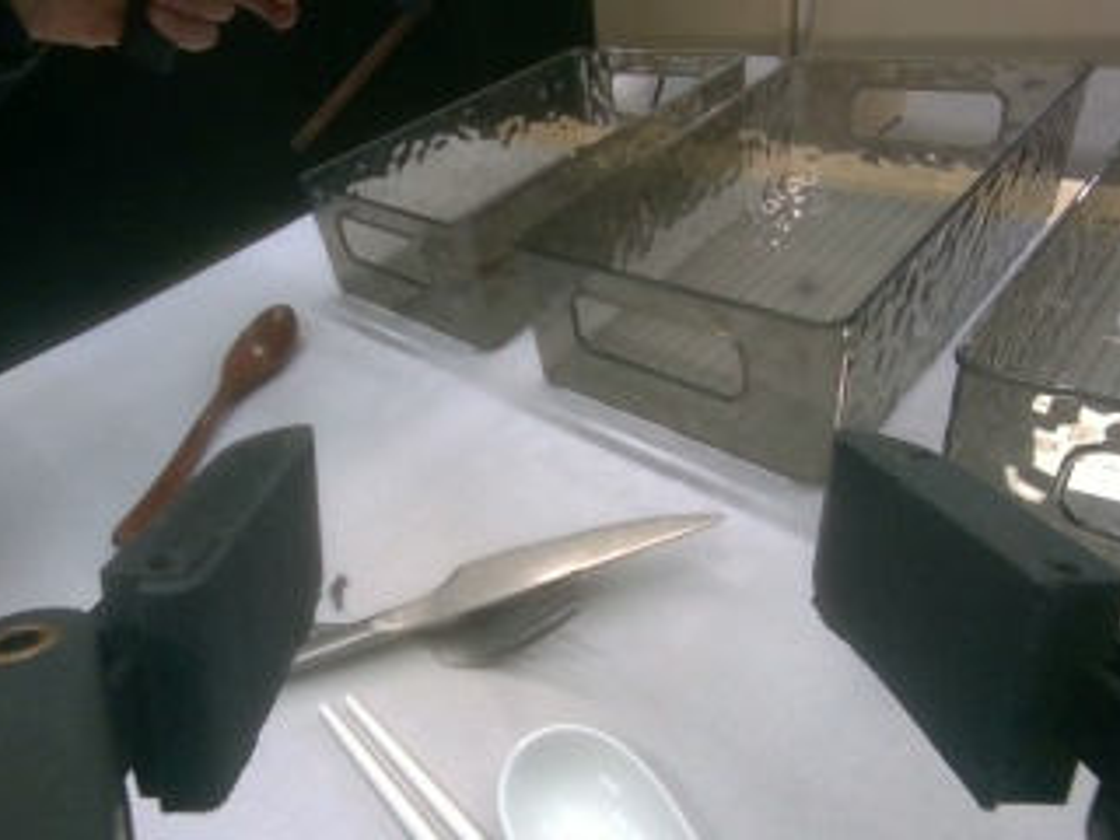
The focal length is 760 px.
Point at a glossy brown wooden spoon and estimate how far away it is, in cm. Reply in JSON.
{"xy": [260, 351], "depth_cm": 43.3}
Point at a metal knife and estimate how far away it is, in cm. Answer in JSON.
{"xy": [502, 575], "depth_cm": 26.9}
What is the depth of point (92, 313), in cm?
127.0
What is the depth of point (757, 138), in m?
0.451
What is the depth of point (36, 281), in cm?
119.5
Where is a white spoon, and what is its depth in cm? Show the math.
Location: (579, 789)
Edges: (502, 782), (659, 782)
Size in the image = 659 - 502 = 157 px
Actual size ≈ 4.3 cm
Depth = focal length · actual size / size in the image = 760 · 4.3 / 157 = 20.8 cm
